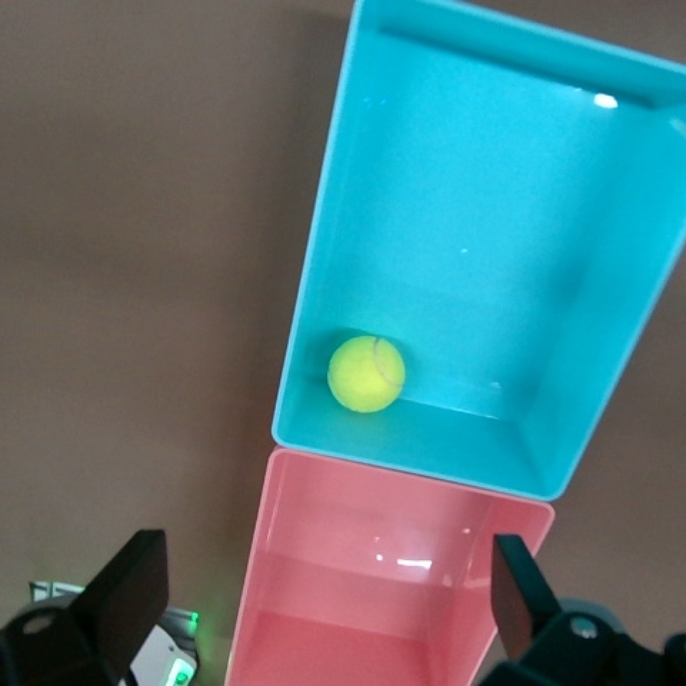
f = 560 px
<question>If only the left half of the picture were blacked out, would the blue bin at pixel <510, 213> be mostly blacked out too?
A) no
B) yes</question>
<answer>A</answer>
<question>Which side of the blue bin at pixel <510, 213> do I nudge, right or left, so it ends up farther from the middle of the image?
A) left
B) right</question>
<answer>A</answer>
